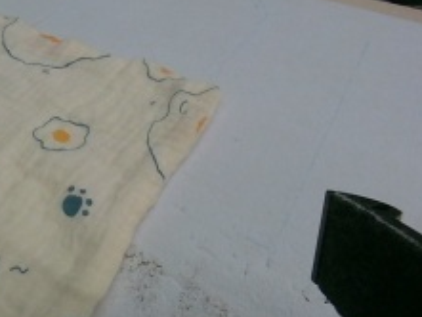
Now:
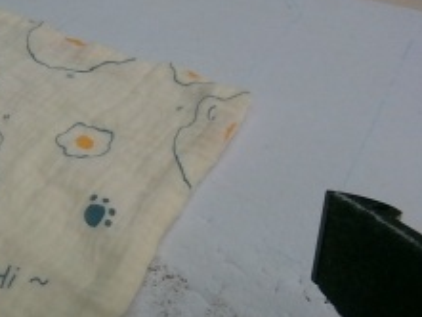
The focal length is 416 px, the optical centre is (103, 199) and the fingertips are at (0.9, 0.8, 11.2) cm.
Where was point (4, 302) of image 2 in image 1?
out of view
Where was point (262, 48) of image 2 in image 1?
[231, 46]
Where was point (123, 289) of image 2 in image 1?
[100, 275]
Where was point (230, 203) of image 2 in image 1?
[201, 192]
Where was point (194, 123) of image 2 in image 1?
[166, 117]
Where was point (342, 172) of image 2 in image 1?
[306, 163]
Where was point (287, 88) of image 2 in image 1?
[254, 84]
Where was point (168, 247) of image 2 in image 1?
[144, 235]
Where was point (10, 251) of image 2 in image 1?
out of view
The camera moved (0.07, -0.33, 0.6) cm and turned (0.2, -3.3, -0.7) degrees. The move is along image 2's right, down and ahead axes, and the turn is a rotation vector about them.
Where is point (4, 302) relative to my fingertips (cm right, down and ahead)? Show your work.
Same point in image 1: out of view, so can't triangulate
Estimated depth ≈ 15.6 cm
Right of the camera = (x - centre x) * depth / focal length = (4 - 103) * 15.6 / 416 = -3.7 cm
Down from the camera = (y - centre y) * depth / focal length = (302 - 199) * 15.6 / 416 = 3.9 cm
From the fingertips = (right, down, depth) - fingertips = (-3.7, 3.9, 15.6) - (0.9, 0.8, 11.2) = (-4.6, 3.1, 4.4) cm
If I closed now, would that point be between the fingertips? no
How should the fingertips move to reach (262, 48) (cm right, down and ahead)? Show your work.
Same point in image 1: (231, 46)
Lens distortion: small
Corrected for the turn = (231, 46) rotated by (-0.2, 3.3, 0.7) degrees = (259, 46)
Shift in x = 259 - 262 = -3 px, too small to triangulate
Estimated depth ≈ 26.5 cm
Right of the camera = (x - centre x) * depth / focal length = (262 - 103) * 26.5 / 416 = 10.1 cm
Down from the camera = (y - centre y) * depth / focal length = (48 - 199) * 26.5 / 416 = -9.6 cm
From the fingertips = (right, down, depth) - fingertips = (10.1, -9.6, 26.5) - (0.9, 0.8, 11.2) = (9.2, -10.4, 15.3) cm
If I closed now, would that point be between the fingertips? no
